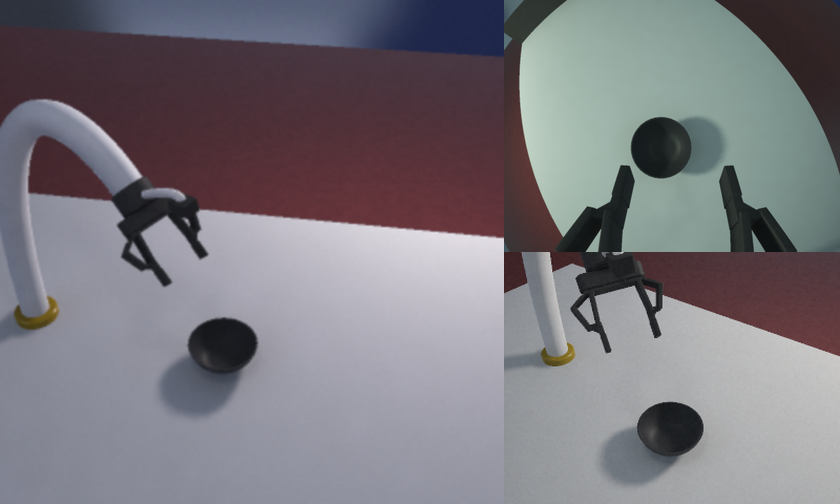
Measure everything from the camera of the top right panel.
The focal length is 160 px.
What's the depth of the spot at (573,89) in this frame? Tell me briefly.
Answer: The spot at (573,89) sits 455 mm from the camera.
Along the viewing direction, how far away is the bowl seen at (661,148)? Use a full sentence.
Answer: The estimated depth of the bowl seen at (661,148) from the camera is 385 mm.
What is the distance between the bowl seen at (661,148) and the spot at (777,179), measured point to point? Use a full sentence.
Answer: Taking depth into account, the bowl seen at (661,148) and the spot at (777,179) are 327 mm apart.
Could you estimate how far the spot at (777,179) is from the camera? Use a full sentence.
Answer: The range from the camera to the spot at (777,179) is 337 mm.
Find the distance between the spot at (808,210) and the camera. Use a full sentence.
Answer: The z-distance from the camera to the spot at (808,210) is 301 mm.
How much depth separates the spot at (581,33) from the spot at (528,173)? Use a full sentence.
Answer: The spot at (528,173) is farther from the camera than the spot at (581,33) by 810 mm.
How much distance separates the camera from the spot at (541,107)? Use a full sentence.
Answer: The camera is separated from the spot at (541,107) by 470 mm.
Estimate how far from the lens the spot at (752,86) is. Tell me briefly.
Answer: The camera depth at the spot at (752,86) is 385 mm.
